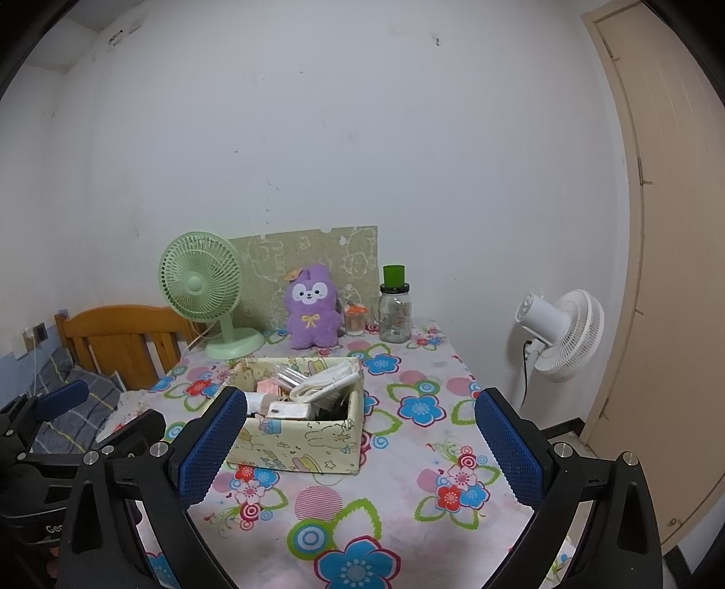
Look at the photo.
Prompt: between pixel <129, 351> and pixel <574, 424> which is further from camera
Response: Farther: pixel <574, 424>

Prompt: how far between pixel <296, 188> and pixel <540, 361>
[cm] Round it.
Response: roughly 86 cm

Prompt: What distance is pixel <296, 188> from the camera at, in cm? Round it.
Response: The depth is 70 cm.

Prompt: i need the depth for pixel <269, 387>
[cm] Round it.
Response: 40 cm or so.

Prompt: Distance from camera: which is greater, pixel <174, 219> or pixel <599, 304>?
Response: Pixel <174, 219> is more distant.

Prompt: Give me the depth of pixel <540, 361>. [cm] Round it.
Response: 69 cm or so.

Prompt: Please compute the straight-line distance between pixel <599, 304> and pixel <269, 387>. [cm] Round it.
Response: Straight line: 85 cm.

